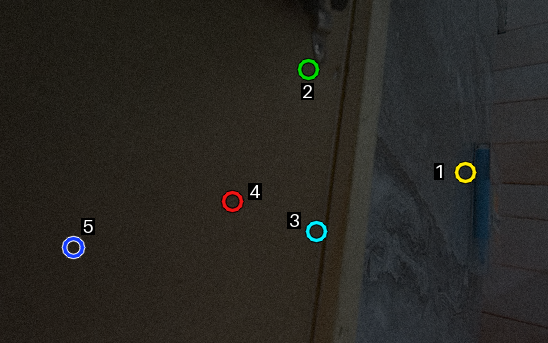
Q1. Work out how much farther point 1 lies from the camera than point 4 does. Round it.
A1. 0.21 meters

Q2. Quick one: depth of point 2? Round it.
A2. 0.10 meters

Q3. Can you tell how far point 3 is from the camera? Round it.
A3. 0.11 meters

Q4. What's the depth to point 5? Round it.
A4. 0.06 meters

